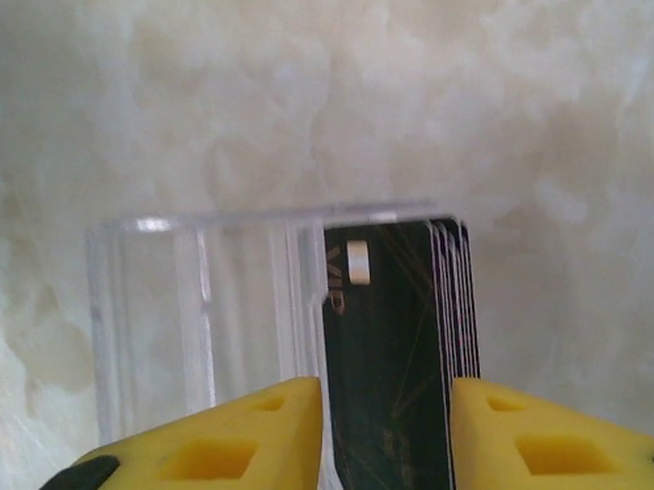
- With a tolerance of 1 centimeter, is the gripper pointed at the black VIP credit card @ (x=392, y=345)?
[A] No
[B] Yes
- [A]
- Looking down the gripper's axis, how far ahead of the tips is the black VIP credit card @ (x=392, y=345)?
[A] 1.9 centimeters
[B] 4.2 centimeters
- [B]
